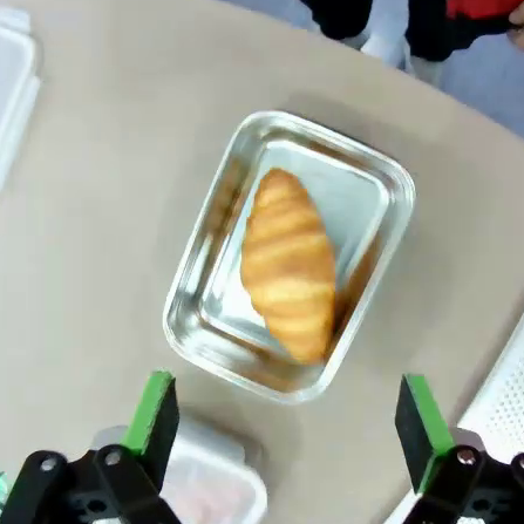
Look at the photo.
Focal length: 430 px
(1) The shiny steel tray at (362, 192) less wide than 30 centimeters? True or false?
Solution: True.
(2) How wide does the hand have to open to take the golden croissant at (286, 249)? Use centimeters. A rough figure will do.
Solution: 7
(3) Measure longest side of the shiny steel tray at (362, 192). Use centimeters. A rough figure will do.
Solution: 19
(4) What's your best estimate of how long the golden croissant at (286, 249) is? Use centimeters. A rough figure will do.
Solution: 13
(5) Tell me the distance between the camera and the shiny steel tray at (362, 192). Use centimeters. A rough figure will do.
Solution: 32
